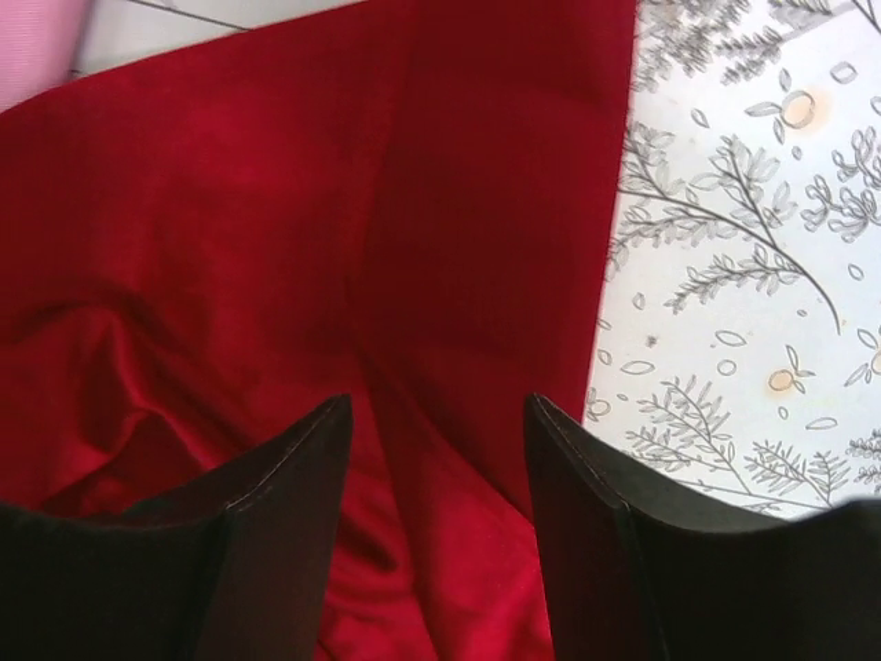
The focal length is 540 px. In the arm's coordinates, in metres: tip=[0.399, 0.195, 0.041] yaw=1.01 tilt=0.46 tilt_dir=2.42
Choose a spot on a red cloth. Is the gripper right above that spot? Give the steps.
Red cloth: pixel (355, 198)
Where the gripper would land: (431, 368)
Offset right in the picture ≈ -0.020 m
Offset up in the picture ≈ 0.052 m
Picture right, in the arm's axes = (cos(yaw), sin(yaw)) = (cos(1.01), sin(1.01)) = (0.532, 0.847)
Picture up, in the arm's axes = (-sin(yaw), cos(yaw)) = (-0.847, 0.532)
Move = offset right × picture right + offset up × picture up = -0.020 × (0.532, 0.847) + 0.052 × (-0.847, 0.532) = (-0.055, 0.011) m
Target = tip + move = (0.399, 0.195) + (-0.055, 0.011) = (0.344, 0.206) m
Distance to move = √((-0.055)² + 0.011²) = 0.056 m
Lined up (within 0.02 m)? 0.056 ≥ 0.02, so no
